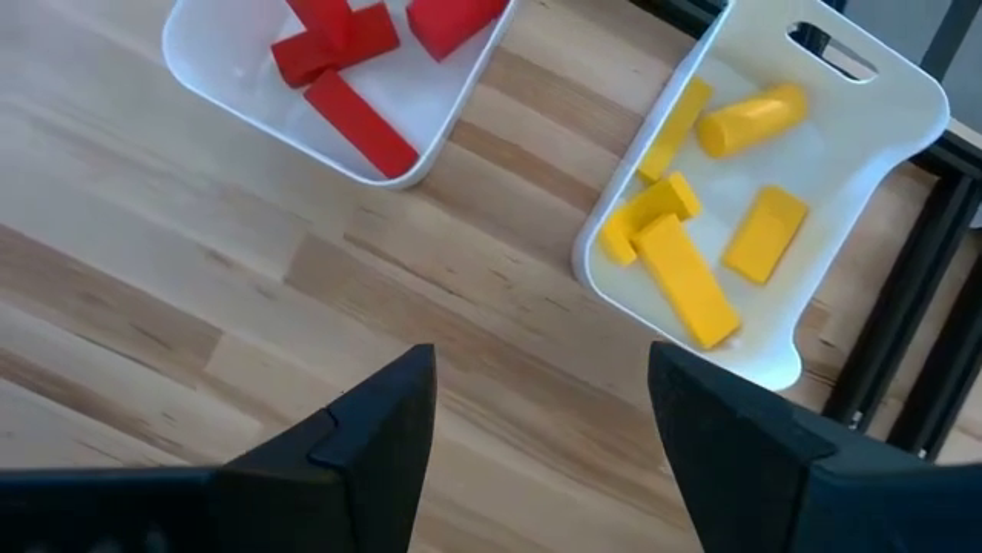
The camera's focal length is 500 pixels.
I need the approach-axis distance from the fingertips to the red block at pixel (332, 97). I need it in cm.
Roughly 23.4 cm.
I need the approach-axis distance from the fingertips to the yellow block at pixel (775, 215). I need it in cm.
Roughly 24.1 cm.
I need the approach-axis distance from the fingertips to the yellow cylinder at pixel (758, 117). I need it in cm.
Roughly 24.3 cm.
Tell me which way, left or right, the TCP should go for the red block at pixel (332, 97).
Pretty sure it's left.
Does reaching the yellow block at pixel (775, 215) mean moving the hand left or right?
Right, judging by the image.
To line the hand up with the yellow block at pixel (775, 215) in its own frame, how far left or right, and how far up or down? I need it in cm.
The in-plane displacement from the gripper axis to the yellow block at pixel (775, 215) amounts to 17.9 cm right and 2.4 cm down.
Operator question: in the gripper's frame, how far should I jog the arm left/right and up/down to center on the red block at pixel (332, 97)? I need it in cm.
To line the gripper up with the red block at pixel (332, 97) in its own frame, it should move 11.6 cm left and 5.3 cm up.
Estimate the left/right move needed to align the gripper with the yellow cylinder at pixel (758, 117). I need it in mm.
157 mm right to line up with the yellow cylinder at pixel (758, 117).
